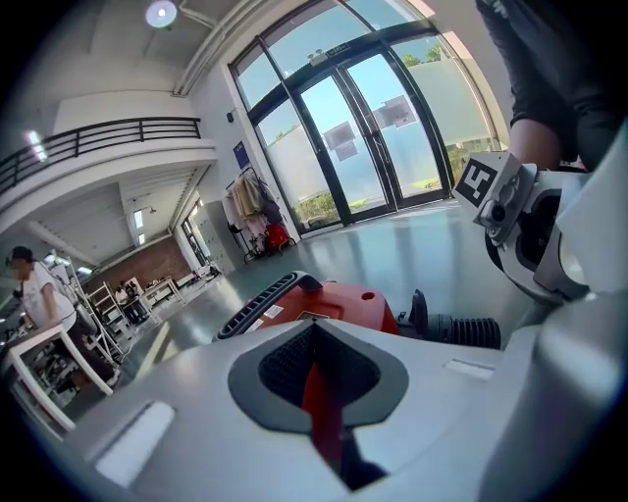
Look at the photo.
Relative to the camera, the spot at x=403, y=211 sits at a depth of 1.9 m.
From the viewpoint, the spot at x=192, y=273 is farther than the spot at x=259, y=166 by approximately 3.3 m.
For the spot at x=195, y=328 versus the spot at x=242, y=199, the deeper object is the spot at x=242, y=199.
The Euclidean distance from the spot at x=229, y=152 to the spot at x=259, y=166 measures 0.9 m.
